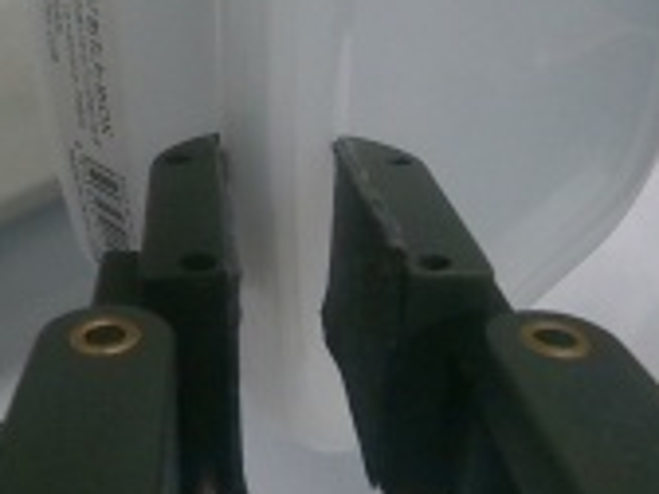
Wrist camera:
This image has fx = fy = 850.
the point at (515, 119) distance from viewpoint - 17.7 centimeters.
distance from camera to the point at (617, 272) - 31.6 centimeters.
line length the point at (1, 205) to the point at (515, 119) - 13.2 centimeters.
